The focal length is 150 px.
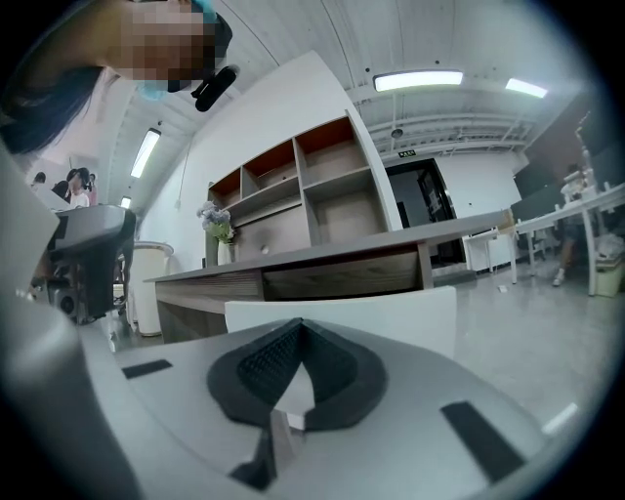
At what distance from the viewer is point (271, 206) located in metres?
0.711

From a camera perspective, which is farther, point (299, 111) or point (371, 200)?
point (299, 111)

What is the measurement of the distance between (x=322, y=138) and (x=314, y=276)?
2.191ft

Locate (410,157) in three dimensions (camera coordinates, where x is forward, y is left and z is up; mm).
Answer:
(2658, -2301, 2095)

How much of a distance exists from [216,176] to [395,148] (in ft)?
11.270

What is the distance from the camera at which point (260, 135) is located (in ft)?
2.855

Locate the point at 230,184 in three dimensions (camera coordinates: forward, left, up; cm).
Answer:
(79.5, 48.0, 39.9)

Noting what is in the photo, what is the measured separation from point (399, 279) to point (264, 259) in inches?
6.19

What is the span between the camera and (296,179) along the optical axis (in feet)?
1.801

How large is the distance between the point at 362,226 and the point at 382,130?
2.617 metres

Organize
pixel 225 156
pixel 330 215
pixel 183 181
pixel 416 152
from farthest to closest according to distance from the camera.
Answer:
pixel 416 152 > pixel 183 181 > pixel 225 156 > pixel 330 215

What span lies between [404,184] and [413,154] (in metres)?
1.174

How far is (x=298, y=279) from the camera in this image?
0.198m

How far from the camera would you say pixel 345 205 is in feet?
1.921

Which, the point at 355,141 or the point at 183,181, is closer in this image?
the point at 355,141

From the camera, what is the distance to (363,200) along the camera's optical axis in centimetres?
55.6

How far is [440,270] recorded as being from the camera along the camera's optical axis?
7.622ft

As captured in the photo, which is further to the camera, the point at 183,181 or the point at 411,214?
the point at 411,214

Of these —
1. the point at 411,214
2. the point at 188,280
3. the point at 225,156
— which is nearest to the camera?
the point at 188,280

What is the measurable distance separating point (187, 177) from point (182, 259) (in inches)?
39.40

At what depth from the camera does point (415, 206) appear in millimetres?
3113

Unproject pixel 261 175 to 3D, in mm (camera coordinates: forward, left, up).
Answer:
(774, 278, 426)

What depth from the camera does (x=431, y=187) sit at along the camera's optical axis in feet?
9.277
